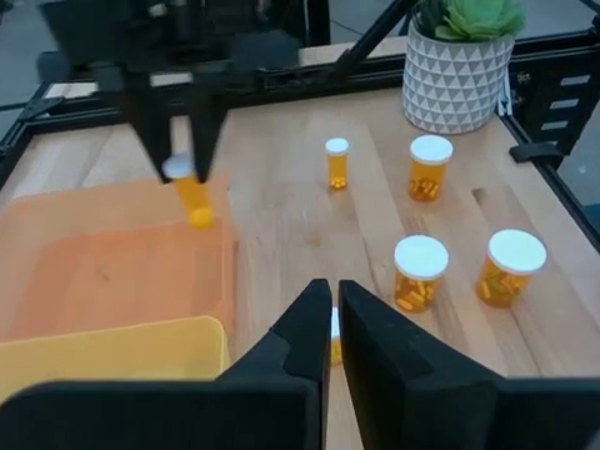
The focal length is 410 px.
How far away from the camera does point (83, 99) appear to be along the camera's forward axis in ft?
2.23

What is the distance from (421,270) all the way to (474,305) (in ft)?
0.28

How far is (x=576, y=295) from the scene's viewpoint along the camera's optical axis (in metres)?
0.38

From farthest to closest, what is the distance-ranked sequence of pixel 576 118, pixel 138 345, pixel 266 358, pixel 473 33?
pixel 576 118 > pixel 473 33 > pixel 138 345 > pixel 266 358

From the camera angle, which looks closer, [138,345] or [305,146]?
[138,345]

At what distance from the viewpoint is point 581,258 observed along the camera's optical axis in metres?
0.40

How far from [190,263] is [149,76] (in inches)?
8.49

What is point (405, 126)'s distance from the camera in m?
0.58

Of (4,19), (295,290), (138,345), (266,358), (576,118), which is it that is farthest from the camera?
(4,19)

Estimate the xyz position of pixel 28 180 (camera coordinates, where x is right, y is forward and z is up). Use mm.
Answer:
(-389, 573, 64)

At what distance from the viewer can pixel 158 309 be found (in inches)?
16.12

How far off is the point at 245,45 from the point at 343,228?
0.26 meters

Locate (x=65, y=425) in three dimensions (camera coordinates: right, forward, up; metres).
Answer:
(-0.021, 0.036, -0.018)

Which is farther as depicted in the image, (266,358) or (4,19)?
(4,19)

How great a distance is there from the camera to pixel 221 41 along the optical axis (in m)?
0.24

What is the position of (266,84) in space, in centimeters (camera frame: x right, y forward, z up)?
(-5.3, 64.9, 22.5)

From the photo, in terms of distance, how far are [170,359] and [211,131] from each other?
0.20 meters

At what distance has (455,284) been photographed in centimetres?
39.7

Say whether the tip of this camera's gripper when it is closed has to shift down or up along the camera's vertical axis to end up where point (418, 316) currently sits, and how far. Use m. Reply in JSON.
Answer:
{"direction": "down", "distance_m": 0.066}

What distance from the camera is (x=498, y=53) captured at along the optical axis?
0.48 m

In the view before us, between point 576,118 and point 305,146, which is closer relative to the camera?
point 305,146

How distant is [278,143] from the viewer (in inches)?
22.74

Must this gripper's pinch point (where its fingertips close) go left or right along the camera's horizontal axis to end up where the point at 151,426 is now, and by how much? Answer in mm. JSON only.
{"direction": "left", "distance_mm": 23}

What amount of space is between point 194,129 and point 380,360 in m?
0.24

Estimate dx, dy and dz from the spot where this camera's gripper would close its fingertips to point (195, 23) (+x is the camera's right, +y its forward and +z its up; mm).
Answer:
(-74, 140, 145)

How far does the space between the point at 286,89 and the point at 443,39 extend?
0.25m

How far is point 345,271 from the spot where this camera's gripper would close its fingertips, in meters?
0.31
